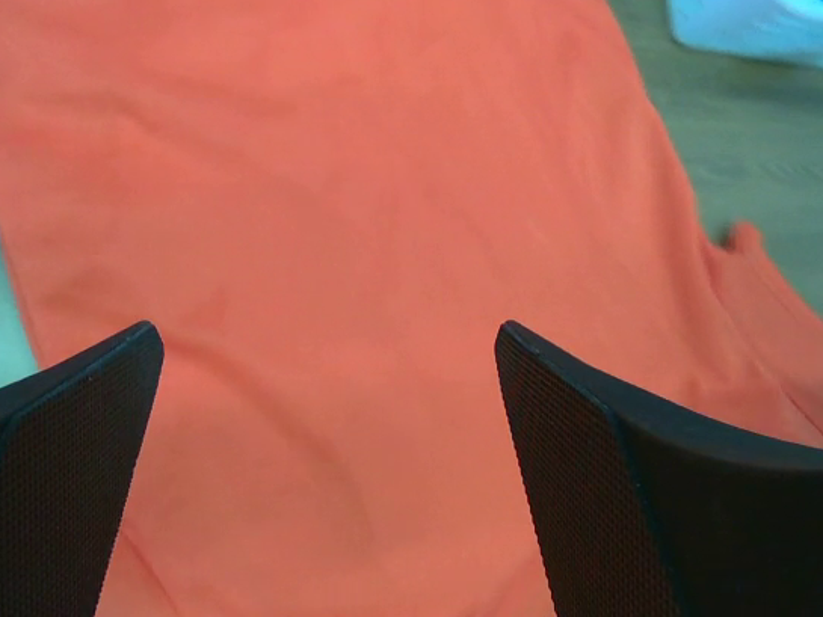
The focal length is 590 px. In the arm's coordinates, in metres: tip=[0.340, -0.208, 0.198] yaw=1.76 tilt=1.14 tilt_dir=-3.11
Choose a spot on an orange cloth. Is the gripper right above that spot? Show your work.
Orange cloth: pixel (326, 135)
Spot straight below the gripper: (231, 373)
Error right in the picture ~ 0.050 m
Error up in the picture ~ 0.144 m
Picture right, in the arm's axes = (cos(yaw), sin(yaw)) = (cos(1.76), sin(1.76)) = (-0.188, 0.982)
Picture up, in the arm's axes = (-sin(yaw), cos(yaw)) = (-0.982, -0.188)
Move = error right * picture right + error up * picture up = 0.050 * (-0.188, 0.982) + 0.144 * (-0.982, -0.188) = (-0.151, 0.022) m
Target = tip + move = (0.340, -0.208) + (-0.151, 0.022) = (0.189, -0.186) m
Length of the move = sqrt((-0.151)**2 + 0.022**2) = 0.153 m
Lined up (within 0.02 m)? 0.153 >= 0.02, so no
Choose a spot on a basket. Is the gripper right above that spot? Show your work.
Basket: pixel (733, 5)
Spot straight below the gripper: (231, 373)
Error right in the picture ~ 0.330 m
Error up in the picture ~ 0.257 m
Picture right, in the arm's axes = (cos(yaw), sin(yaw)) = (cos(1.76), sin(1.76)) = (-0.188, 0.982)
Picture up, in the arm's axes = (-sin(yaw), cos(yaw)) = (-0.982, -0.188)
Move = error right * picture right + error up * picture up = 0.330 * (-0.188, 0.982) + 0.257 * (-0.982, -0.188) = (-0.314, 0.276) m
Target = tip + move = (0.340, -0.208) + (-0.314, 0.276) = (0.026, 0.068) m
Length of the move = sqrt((-0.314)**2 + 0.276**2) = 0.418 m
Lined up (within 0.02 m)? 0.418 >= 0.02, so no
